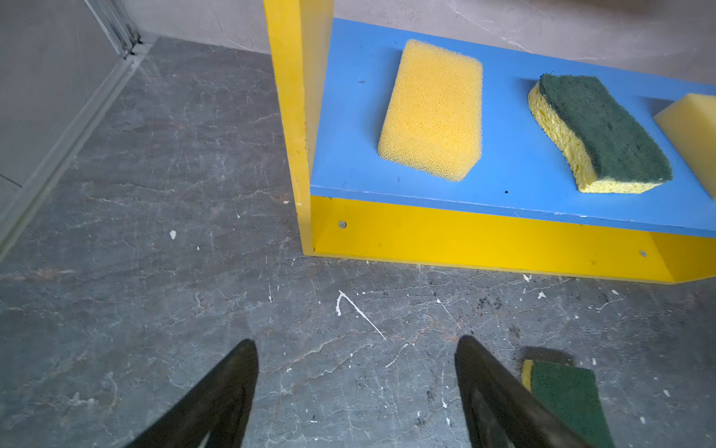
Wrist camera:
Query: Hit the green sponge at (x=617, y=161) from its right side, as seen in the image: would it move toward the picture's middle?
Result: yes
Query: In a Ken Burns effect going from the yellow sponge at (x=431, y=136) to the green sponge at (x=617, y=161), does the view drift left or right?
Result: right
